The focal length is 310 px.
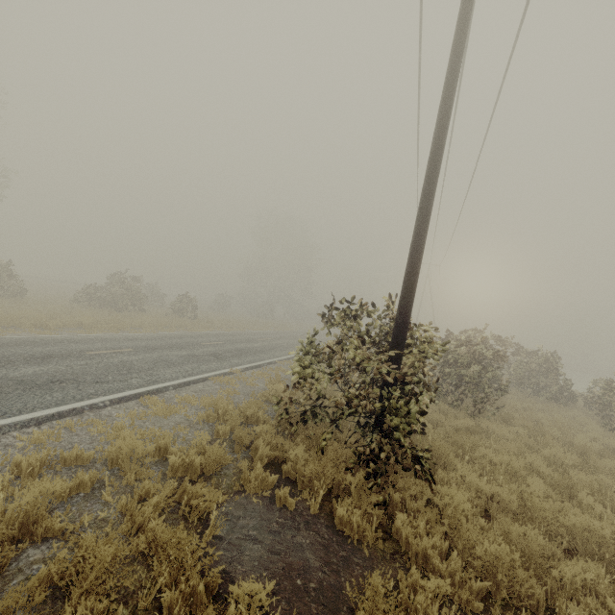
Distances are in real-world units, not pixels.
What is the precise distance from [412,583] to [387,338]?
389 centimetres

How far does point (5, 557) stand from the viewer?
2949 millimetres

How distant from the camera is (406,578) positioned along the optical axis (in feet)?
12.8

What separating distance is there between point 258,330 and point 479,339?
2112 cm

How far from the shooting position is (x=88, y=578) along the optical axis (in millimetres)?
2955

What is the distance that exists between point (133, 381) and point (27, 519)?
5.42m

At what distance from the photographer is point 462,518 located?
4461mm

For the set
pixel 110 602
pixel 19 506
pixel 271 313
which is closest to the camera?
pixel 110 602

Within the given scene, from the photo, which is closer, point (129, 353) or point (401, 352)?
point (401, 352)

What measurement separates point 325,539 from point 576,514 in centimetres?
447

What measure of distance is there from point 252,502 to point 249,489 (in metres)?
0.22

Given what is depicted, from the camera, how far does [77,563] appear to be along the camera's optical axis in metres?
3.17

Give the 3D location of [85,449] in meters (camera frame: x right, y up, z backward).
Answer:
(-3.84, -2.45, -5.31)

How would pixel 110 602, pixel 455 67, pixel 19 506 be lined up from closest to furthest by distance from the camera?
pixel 110 602 → pixel 19 506 → pixel 455 67

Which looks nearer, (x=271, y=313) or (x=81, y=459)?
(x=81, y=459)

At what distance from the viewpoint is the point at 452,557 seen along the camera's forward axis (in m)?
4.05

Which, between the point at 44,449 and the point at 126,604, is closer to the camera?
the point at 126,604

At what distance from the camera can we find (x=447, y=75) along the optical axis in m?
5.64

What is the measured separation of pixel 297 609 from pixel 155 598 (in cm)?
151

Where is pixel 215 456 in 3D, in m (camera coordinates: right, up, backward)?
(-1.55, -2.53, -5.20)

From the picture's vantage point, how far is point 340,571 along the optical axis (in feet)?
13.0

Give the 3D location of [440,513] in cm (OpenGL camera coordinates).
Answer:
(240, -371, -554)
